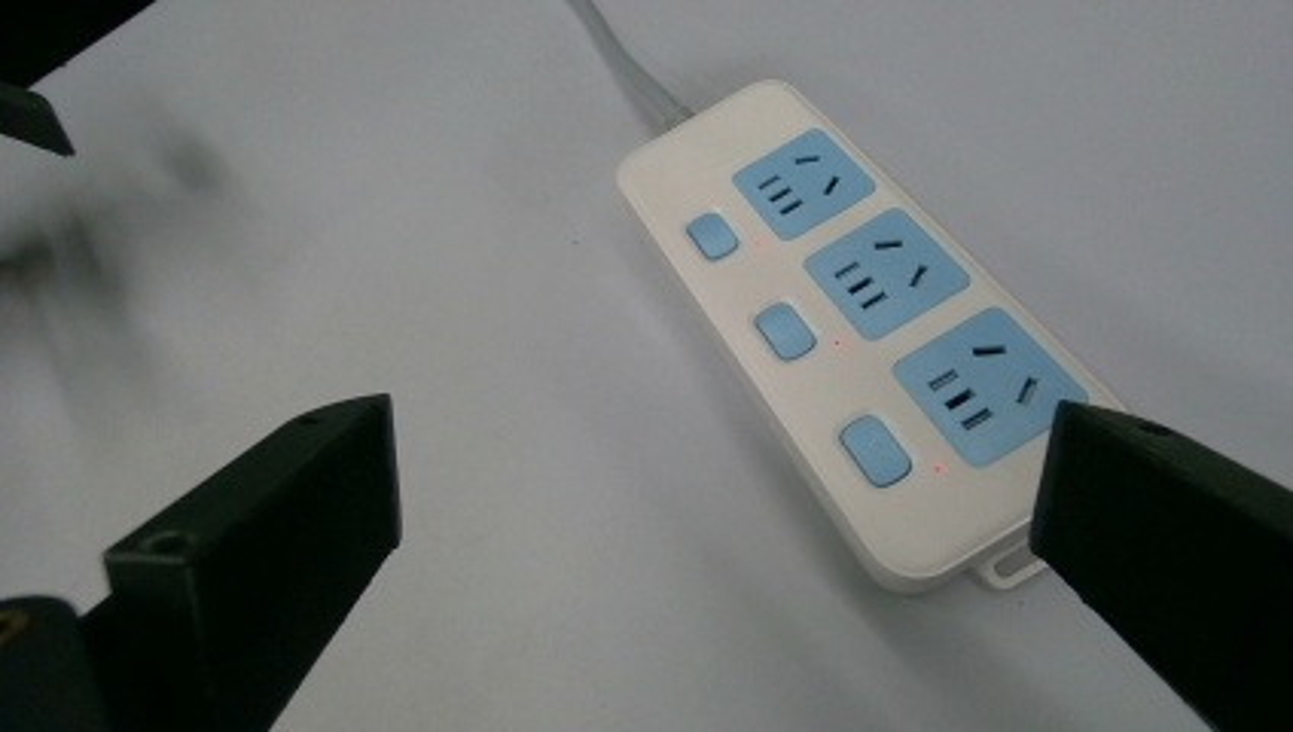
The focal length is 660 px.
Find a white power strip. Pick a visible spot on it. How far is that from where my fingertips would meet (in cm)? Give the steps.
Where the fingertips would meet: at (697, 416), depth ~ 11.2 cm
White power strip: at (904, 370), depth ~ 17.3 cm
Ahead = object depth - fingertip depth = 17.3 - 11.2 = 6.1 cm
Right of the fingertips ~ 5.9 cm
Down from the fingertips ~ -0.8 cm
Distance = sqrt(ahead**2 + right**2 + down**2) = sqrt(6.1**2 + 5.9**2 + (-0.8)**2) = 8.5 cm
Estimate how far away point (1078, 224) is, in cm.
20.9
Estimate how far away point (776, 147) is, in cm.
21.7
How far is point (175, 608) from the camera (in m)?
0.057
